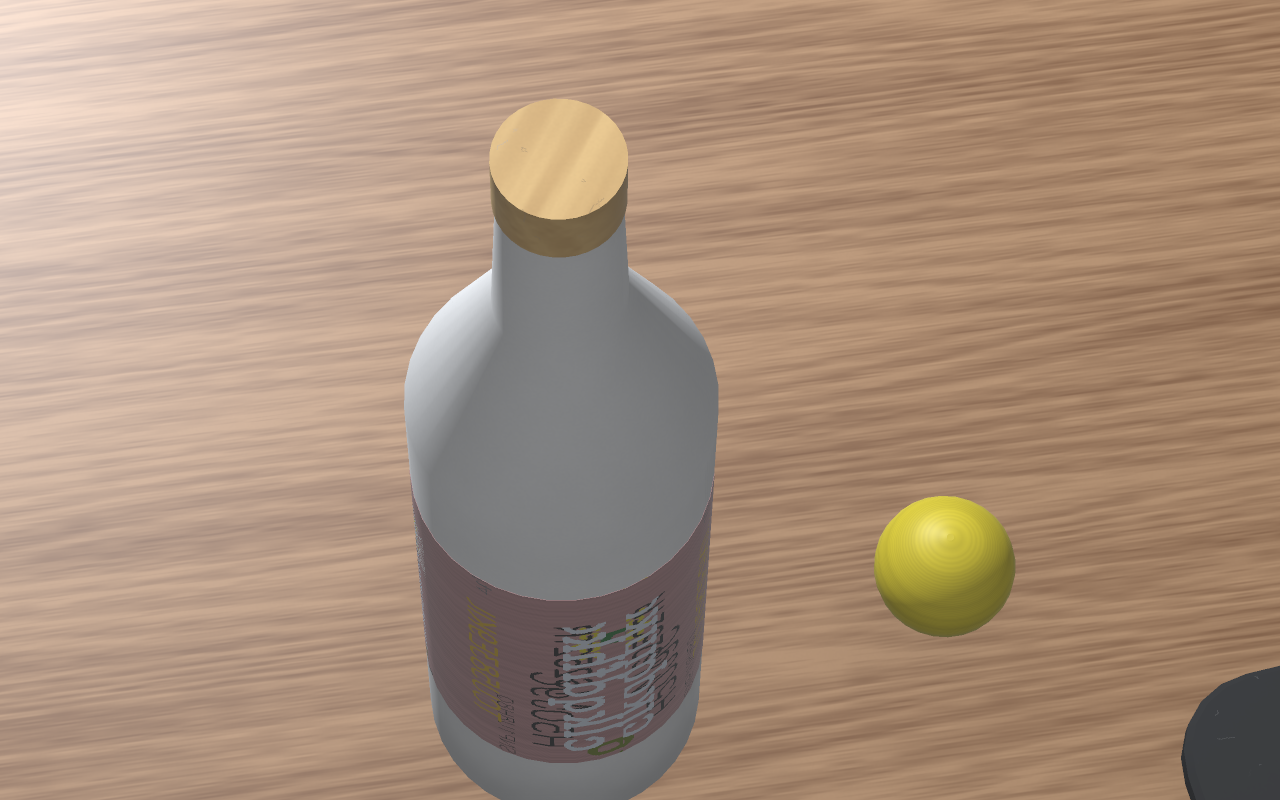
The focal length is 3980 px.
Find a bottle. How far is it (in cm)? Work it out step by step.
Pixel: (562, 484)
Edges: (408, 449), (715, 449)
Span in pixels = 715 - 408 = 307 px
Physical span ≈ 7.3 cm
Distance = focal length * physical span / span in pixels = 3980 * 7.3 / 307 = 94.6 cm
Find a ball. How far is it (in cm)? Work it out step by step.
Pixel: (944, 566)
Edges: (874, 566), (1014, 566)
Span in pixels = 1014 - 874 = 140 px
Physical span ≈ 3.9 cm
Distance = focal length * physical span / span in pixels = 3980 * 3.9 / 140 = 110.9 cm
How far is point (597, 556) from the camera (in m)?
0.953
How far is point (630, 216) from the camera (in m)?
1.194
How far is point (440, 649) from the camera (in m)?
1.048
